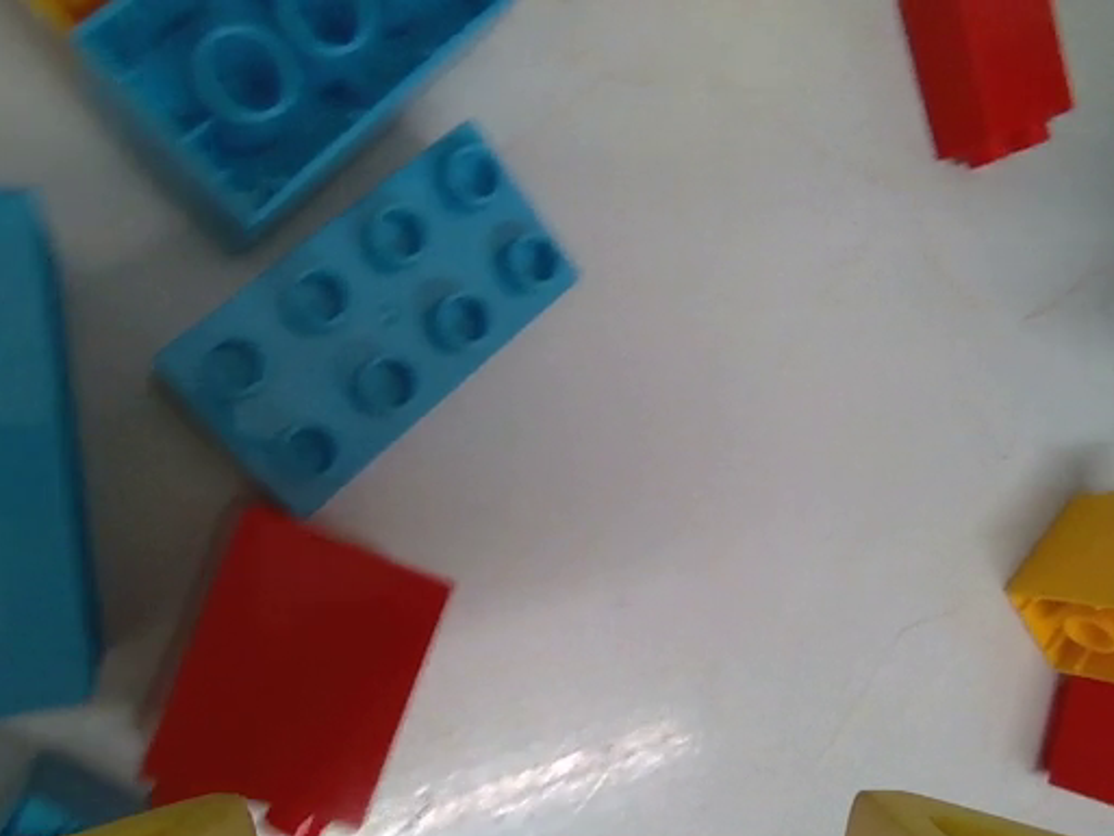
Q1. Is the blue lego near <328, 357> more than 45 mm wide from edge to edge? (yes/no)
A1. no

Q2. To get the red block near <300, 663> onto the blue lego near <328, 357>, is the required image direction down or up?
A2. up

Q3. Considering only the vertical axis of the image, is the long blue brick near <246, 98> down or up from the red block near <300, 663>?
A3. up

